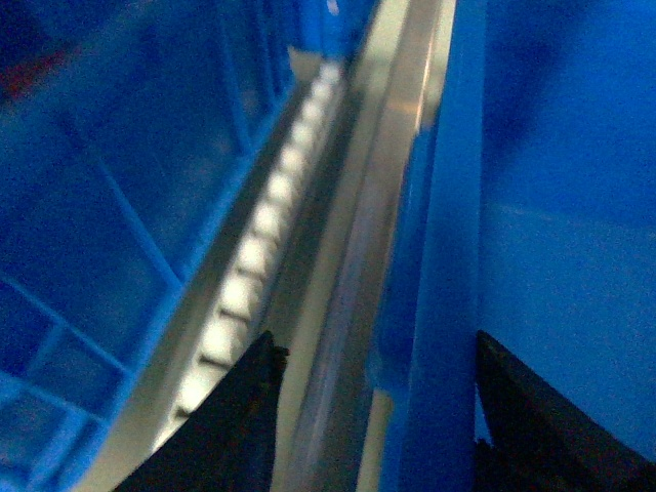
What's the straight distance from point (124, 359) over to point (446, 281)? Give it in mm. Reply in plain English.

Point (124, 359) and point (446, 281) sit about 201 millimetres from each other.

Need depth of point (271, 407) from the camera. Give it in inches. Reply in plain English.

Measured from the camera, point (271, 407) is 3.4 inches away.

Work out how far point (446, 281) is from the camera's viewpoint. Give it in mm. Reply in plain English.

Point (446, 281) appears at a camera distance of 99 millimetres.

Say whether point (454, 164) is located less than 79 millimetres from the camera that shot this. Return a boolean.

false

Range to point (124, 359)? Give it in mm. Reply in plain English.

The range from the camera to point (124, 359) is 229 millimetres.

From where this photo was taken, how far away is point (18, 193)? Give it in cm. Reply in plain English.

Point (18, 193) is at a depth of 15.2 centimetres.

